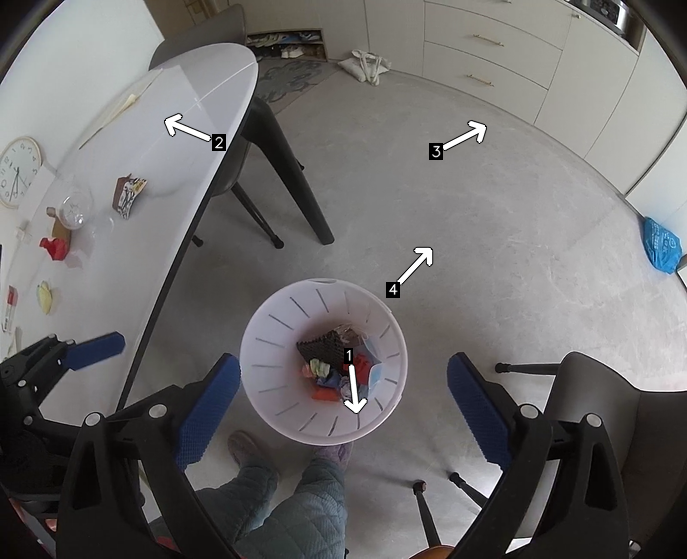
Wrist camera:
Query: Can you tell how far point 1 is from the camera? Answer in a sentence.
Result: The distance from the camera to point 1 is 18 inches.
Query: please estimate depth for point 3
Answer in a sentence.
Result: Point 3 appears at a camera distance of 46 inches.
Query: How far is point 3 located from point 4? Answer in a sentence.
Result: Taking depth into account, point 3 and point 4 are 36 inches apart.
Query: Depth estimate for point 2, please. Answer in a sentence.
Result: The depth at point 2 is 11 inches.
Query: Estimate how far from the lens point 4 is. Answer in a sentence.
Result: By my estimate, point 4 is 38 inches from the camera.
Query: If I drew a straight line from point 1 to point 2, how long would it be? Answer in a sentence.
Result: Going straight from point 1 to point 2 covers 24 inches.
